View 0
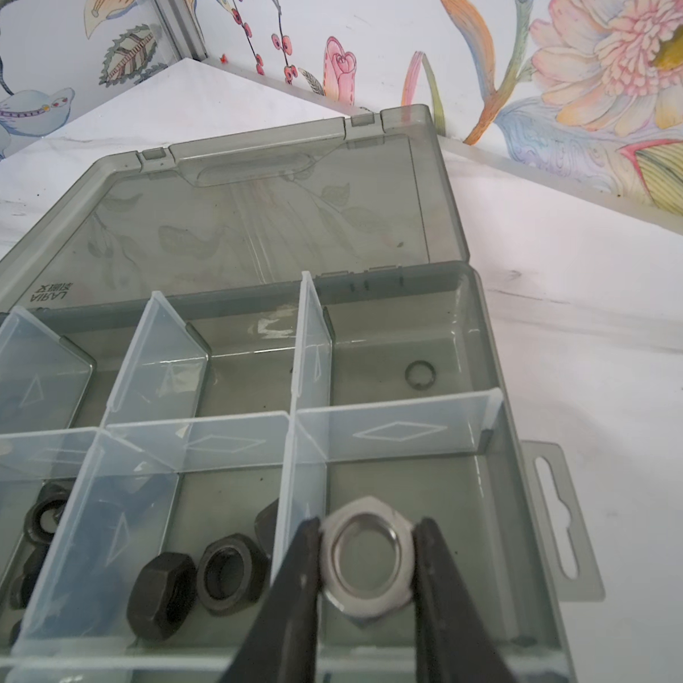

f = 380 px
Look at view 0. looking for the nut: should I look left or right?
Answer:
left
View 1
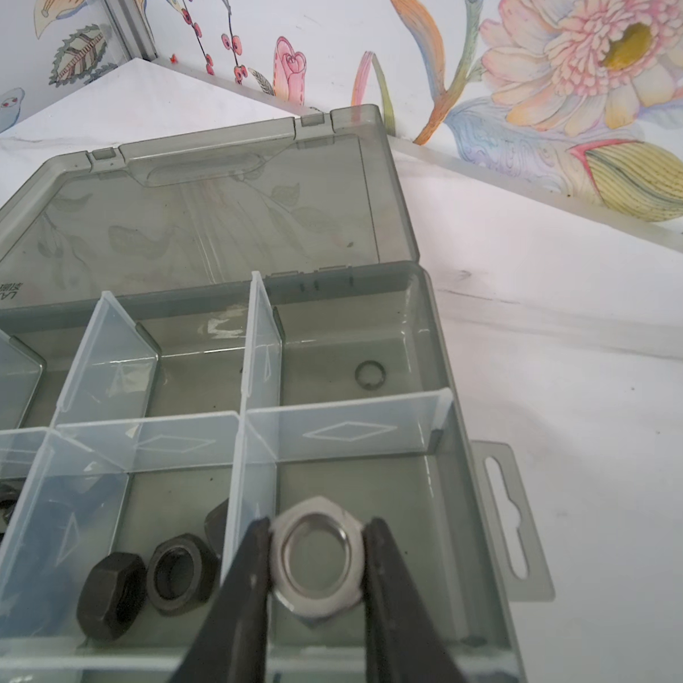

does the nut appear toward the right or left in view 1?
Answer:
left
